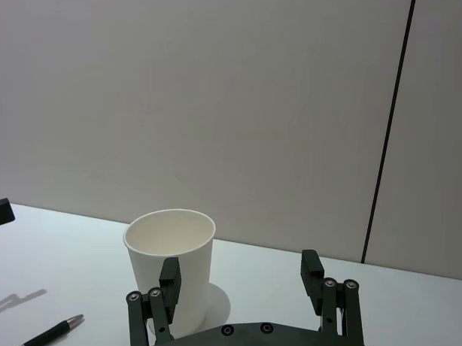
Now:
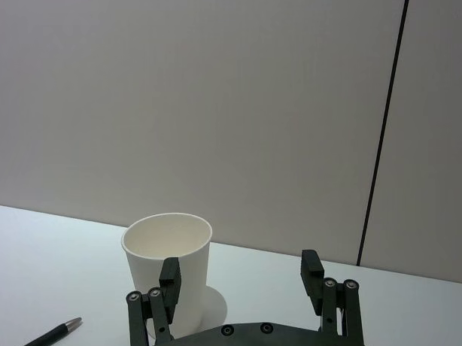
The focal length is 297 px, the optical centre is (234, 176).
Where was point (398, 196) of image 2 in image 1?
[403, 194]
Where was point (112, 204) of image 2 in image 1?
[114, 201]
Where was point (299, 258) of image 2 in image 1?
[300, 257]
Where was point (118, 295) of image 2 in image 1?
[120, 292]
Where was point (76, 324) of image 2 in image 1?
[78, 321]
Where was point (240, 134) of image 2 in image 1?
[243, 130]
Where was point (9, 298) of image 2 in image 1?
[11, 294]
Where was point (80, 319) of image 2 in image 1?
[81, 316]
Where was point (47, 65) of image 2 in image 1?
[49, 60]
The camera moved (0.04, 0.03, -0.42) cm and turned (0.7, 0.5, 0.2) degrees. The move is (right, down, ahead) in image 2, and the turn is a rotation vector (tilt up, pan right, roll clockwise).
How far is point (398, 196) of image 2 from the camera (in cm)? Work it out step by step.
In image 1: (403, 194)
Lens distortion: small
With the camera's turn undone = (403, 194) rotated by (-0.7, -0.5, -0.2) degrees = (400, 197)
Disparity in x = 400 − 398 = 2 px, too small to triangulate
Depth ≈ 36.7 cm
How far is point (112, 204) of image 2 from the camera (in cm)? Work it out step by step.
In image 1: (114, 201)
Lens distortion: small
With the camera's turn undone = (114, 201) rotated by (-0.7, -0.5, -0.2) degrees = (111, 205)
Disparity in x = 111 − 112 = -1 px, too small to triangulate
Depth ≈ 51.0 cm
